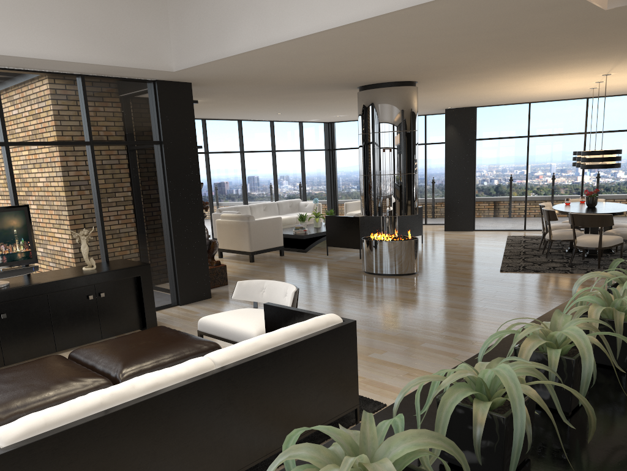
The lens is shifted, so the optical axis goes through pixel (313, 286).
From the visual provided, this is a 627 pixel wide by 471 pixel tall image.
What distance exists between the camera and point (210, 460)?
2.61 metres

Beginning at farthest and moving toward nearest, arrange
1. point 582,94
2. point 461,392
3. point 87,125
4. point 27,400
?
point 582,94
point 87,125
point 27,400
point 461,392

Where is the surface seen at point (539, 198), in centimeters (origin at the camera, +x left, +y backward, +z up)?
(-495, -1184, 195)

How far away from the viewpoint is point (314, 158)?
1415 centimetres

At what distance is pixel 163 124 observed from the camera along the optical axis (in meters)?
6.45

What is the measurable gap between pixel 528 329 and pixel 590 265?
25.1 ft

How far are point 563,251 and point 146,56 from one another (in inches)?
287

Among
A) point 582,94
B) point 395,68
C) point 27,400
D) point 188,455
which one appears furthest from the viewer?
point 582,94

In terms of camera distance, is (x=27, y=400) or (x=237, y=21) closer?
(x=27, y=400)

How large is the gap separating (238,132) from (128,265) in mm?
7329

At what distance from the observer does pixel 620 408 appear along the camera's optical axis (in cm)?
134

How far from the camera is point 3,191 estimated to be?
212 inches

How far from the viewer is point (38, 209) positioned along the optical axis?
564 centimetres

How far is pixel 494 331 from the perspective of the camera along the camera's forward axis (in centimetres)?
533

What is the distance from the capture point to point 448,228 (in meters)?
12.6

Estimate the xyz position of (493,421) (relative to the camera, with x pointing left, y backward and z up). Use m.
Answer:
(-0.34, -1.03, -0.26)

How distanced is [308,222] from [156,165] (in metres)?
6.60

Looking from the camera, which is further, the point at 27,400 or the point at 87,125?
the point at 87,125

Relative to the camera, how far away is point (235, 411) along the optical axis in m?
2.69

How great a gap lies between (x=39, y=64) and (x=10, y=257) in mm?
1858

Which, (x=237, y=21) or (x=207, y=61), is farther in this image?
(x=207, y=61)

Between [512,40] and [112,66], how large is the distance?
3906 millimetres

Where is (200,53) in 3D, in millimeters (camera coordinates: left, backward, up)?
(1148, -5492, 2377)
